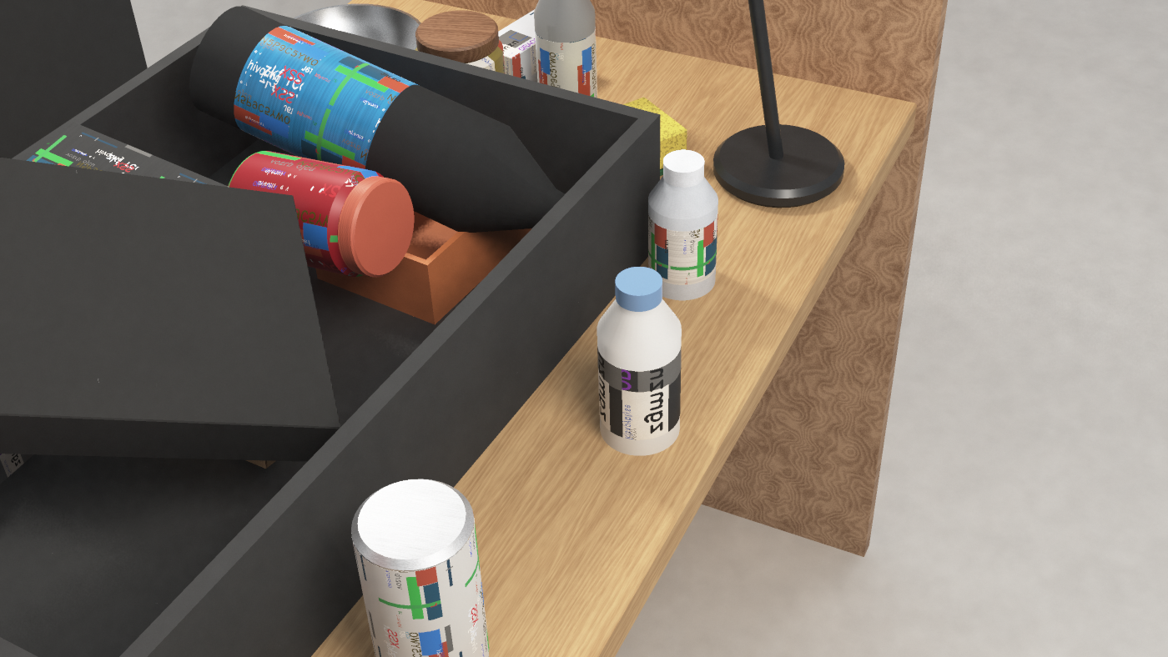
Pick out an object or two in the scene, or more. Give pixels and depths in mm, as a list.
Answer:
- can (420,571): 757 mm

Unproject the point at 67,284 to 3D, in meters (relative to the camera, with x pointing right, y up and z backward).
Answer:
(-0.302, 0.026, -0.848)

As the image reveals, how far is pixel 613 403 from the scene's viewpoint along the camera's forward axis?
958 mm

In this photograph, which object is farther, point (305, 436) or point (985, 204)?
point (985, 204)

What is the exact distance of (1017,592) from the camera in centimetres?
165.8

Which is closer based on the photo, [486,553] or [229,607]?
[229,607]

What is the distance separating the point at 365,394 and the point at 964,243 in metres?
1.356

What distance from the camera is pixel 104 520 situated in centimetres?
94.5

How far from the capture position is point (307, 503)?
2.642ft

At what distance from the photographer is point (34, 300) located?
83.1 centimetres

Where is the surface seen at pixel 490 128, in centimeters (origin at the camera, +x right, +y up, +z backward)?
(-6.9, 14.6, -106.0)

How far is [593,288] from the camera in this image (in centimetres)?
107.2

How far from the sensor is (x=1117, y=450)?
1.826 meters

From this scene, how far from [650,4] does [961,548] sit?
0.761m

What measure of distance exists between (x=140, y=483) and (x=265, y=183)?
22.3 centimetres

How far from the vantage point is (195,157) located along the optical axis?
1228 mm

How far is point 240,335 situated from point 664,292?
1.150 feet
